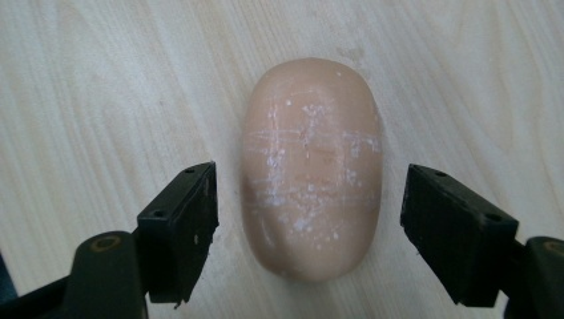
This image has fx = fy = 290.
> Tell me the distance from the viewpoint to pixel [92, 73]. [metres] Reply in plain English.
From where the picture was taken, pixel [92, 73] is about 0.135 meters away.
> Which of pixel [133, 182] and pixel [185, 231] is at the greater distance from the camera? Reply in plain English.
Comparing how far pixel [133, 182] and pixel [185, 231] are from the camera, the farther is pixel [133, 182].
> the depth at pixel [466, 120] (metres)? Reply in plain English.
The depth of pixel [466, 120] is 0.137 meters.
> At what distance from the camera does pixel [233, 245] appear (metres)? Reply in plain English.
In camera coordinates, pixel [233, 245] has a depth of 0.136 meters.
